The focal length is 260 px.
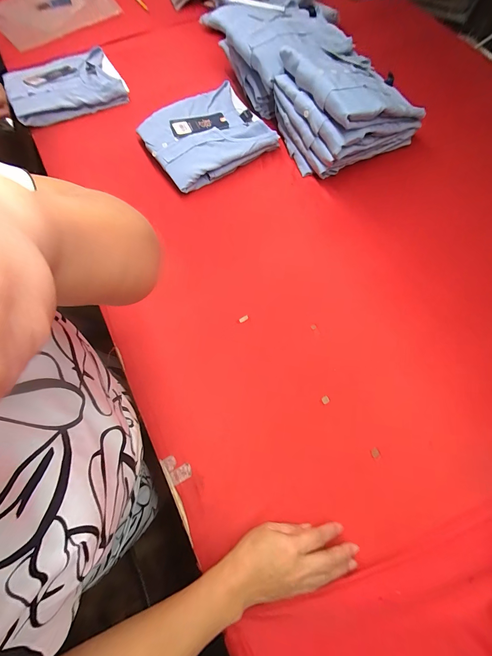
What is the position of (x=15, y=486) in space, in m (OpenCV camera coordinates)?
(-0.140, 0.096, 0.159)

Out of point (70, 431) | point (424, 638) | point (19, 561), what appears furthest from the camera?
point (424, 638)

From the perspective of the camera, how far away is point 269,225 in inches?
21.56

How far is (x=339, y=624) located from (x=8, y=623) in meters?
0.364

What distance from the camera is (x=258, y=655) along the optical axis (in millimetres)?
318

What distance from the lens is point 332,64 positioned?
1.645 feet

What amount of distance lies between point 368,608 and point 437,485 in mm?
181

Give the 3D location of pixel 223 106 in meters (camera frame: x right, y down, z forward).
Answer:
(-0.052, -0.512, 0.609)

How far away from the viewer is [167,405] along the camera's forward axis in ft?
1.726

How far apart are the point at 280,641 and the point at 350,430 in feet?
0.925

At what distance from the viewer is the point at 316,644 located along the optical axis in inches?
12.60

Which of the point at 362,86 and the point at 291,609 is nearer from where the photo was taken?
the point at 291,609

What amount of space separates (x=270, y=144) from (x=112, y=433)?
0.634 m

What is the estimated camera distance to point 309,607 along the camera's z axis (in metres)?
0.329

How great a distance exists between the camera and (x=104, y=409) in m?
0.259

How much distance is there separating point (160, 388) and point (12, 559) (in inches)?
15.00

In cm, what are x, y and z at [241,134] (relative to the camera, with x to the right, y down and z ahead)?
(-1.1, -42.6, 58.1)

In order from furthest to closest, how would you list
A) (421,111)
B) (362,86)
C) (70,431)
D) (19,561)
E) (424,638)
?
(421,111)
(362,86)
(424,638)
(70,431)
(19,561)

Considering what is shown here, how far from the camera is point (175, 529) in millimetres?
1078

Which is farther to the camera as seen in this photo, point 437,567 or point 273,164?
point 273,164

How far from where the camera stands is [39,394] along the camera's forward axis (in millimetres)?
200

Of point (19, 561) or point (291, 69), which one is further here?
point (291, 69)

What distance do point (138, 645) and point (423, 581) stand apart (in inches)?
13.33
